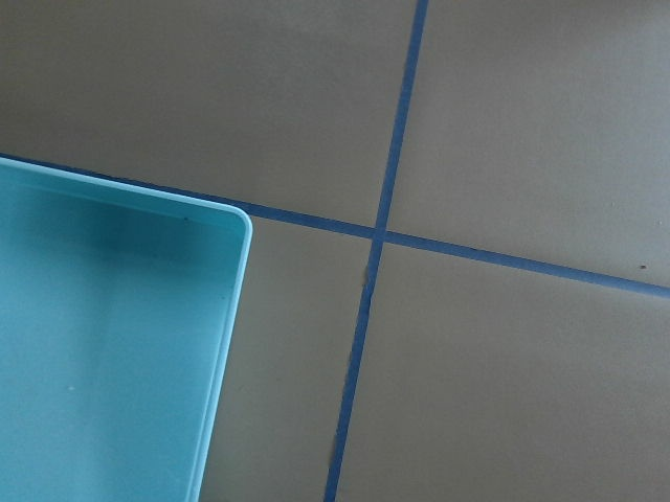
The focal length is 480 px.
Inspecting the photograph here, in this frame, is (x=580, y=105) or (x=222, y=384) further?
(x=580, y=105)

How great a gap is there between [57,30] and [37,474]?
1.183 feet

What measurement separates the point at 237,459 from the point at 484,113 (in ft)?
1.236

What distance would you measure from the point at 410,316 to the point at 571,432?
0.626 ft

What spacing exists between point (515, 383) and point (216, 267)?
0.950ft

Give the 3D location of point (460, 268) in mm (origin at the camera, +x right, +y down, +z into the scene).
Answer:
(112, 17, 439)

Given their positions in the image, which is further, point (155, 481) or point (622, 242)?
point (622, 242)

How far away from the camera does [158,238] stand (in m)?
0.401

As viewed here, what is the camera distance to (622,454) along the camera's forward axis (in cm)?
46.0

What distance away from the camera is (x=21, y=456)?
1.263ft

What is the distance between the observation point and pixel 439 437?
43.5cm

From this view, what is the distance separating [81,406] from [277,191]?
23.8 centimetres

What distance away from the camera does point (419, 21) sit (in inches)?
17.27

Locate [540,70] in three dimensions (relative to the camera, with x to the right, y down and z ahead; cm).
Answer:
(19.2, -16.8, 45.4)

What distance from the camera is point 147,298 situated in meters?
0.399

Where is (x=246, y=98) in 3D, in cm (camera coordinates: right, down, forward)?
(-7.7, -13.0, 41.6)

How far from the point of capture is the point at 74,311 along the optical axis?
15.41 inches

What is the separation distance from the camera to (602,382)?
45.8 cm

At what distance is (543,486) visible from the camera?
17.64 inches

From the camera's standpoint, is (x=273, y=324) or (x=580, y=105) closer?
(x=273, y=324)

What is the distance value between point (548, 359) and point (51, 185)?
0.456 m
